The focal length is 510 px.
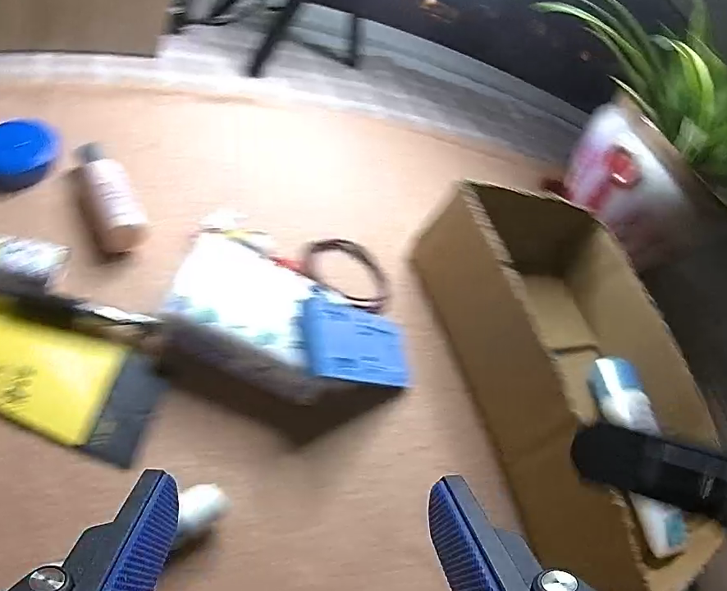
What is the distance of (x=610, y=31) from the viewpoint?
1.133 ft

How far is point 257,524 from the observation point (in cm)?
18.2

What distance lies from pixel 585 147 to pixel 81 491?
47.0cm

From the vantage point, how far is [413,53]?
1.950 feet

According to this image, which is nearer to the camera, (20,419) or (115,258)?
(20,419)

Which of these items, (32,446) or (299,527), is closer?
(32,446)

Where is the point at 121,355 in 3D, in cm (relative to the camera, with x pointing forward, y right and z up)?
(19.6, -10.2, -2.4)

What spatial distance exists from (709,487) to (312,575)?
15.0 centimetres

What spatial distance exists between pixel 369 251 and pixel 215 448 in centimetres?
16.2

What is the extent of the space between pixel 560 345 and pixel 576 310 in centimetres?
5.6

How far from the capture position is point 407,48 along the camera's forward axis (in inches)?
23.13

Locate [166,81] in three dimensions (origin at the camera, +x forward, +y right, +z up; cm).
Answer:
(33.7, -14.2, 16.5)

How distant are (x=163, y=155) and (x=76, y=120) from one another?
6.4 centimetres

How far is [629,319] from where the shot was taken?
355 mm

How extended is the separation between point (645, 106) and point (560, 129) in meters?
0.40

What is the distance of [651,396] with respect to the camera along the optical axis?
0.33m

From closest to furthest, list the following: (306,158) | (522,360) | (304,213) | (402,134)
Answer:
(522,360) → (304,213) → (306,158) → (402,134)

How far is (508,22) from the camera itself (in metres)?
0.63

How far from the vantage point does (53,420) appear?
6.47 inches

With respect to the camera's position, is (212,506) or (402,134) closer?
(212,506)

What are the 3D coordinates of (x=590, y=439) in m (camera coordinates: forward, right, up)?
(0.120, 0.061, -0.036)

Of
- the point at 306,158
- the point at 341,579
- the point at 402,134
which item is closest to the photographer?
the point at 341,579

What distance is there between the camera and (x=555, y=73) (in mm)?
734
